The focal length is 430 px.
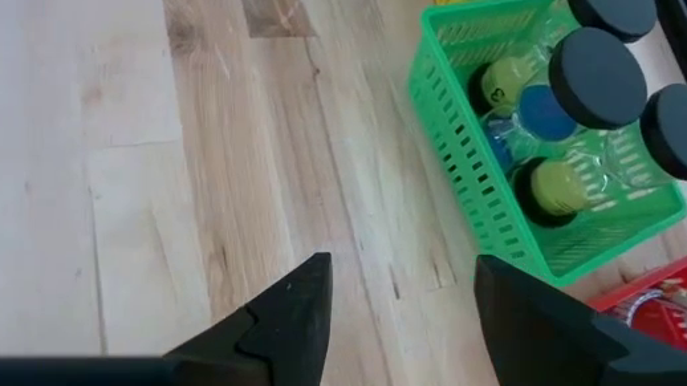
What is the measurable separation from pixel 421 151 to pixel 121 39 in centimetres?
17.6

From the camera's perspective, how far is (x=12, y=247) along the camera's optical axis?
7.53 inches

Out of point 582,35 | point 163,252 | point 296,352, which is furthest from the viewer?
point 163,252

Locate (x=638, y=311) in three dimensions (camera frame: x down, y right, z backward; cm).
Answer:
(7.5, 18.7, -26.2)

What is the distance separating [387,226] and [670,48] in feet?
1.05

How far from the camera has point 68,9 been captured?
0.23 metres

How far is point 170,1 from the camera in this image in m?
0.25

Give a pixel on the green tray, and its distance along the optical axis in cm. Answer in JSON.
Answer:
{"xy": [470, 157], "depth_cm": 22.5}

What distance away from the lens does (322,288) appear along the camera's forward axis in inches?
3.48

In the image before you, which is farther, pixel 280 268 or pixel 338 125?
pixel 338 125

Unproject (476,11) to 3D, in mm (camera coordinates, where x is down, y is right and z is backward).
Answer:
(-98, 72, -231)

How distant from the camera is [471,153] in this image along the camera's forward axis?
0.22 m

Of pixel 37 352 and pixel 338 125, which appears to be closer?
pixel 37 352

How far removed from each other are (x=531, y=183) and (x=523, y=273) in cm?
18.9

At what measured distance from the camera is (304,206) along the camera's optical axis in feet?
0.76

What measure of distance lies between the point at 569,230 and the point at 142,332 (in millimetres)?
244

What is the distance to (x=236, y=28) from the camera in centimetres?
25.3

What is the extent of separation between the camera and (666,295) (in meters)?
0.24
